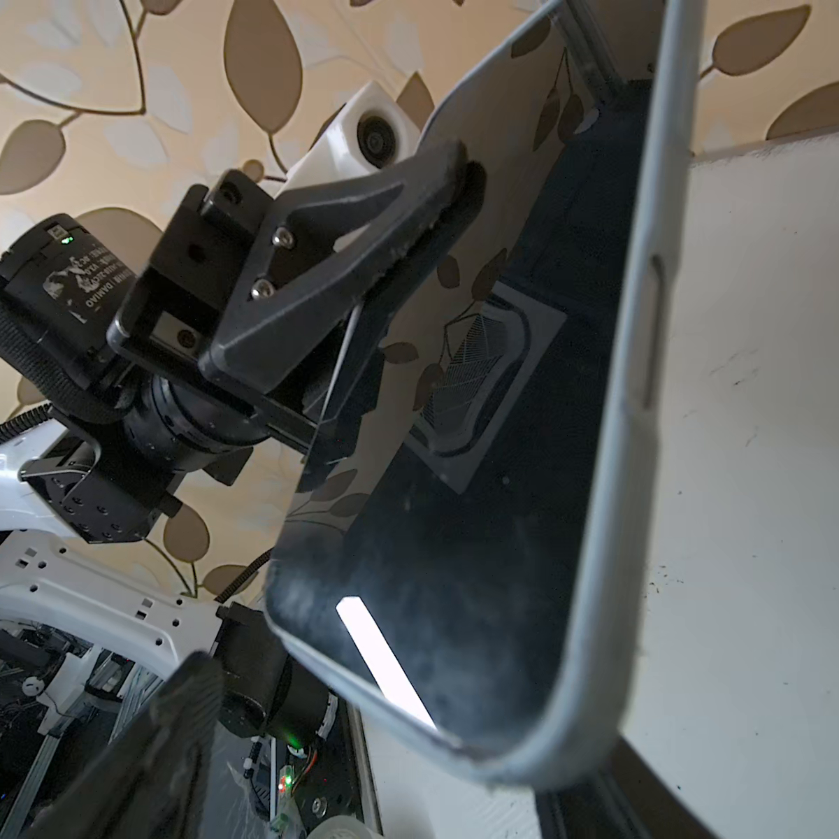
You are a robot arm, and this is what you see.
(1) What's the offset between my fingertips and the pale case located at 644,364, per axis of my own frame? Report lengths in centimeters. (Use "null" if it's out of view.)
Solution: 3.6 cm to the right, 6.5 cm up and 0.6 cm back to get there.
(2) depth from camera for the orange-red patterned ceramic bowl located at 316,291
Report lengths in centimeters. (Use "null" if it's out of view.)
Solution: null
